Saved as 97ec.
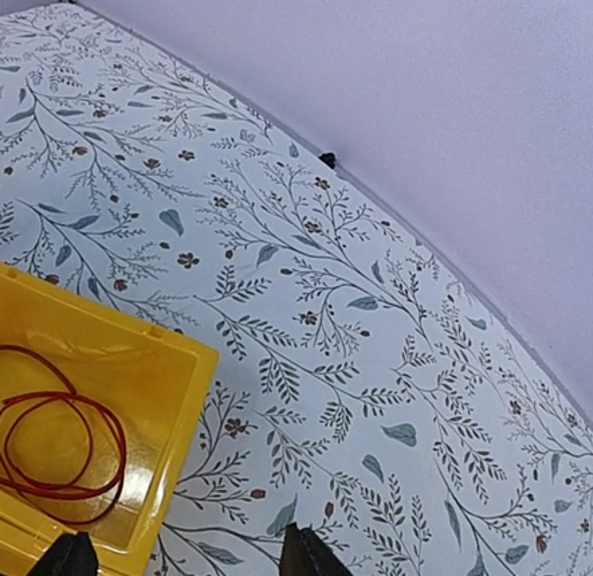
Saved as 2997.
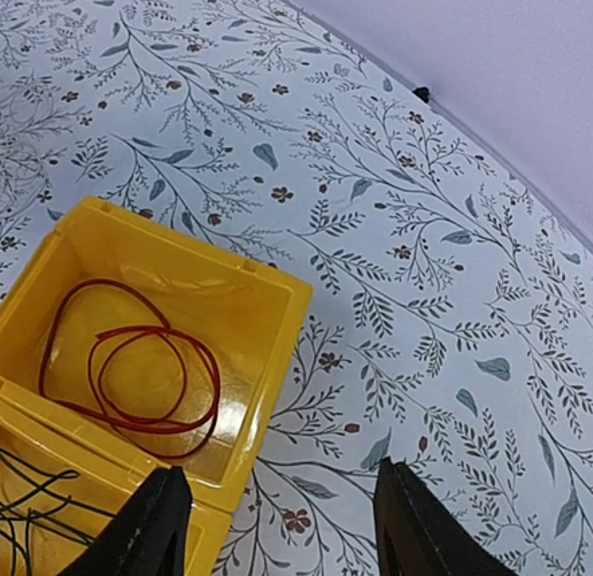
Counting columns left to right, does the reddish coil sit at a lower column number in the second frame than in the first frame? no
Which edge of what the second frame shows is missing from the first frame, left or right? left
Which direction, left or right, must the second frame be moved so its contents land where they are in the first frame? left
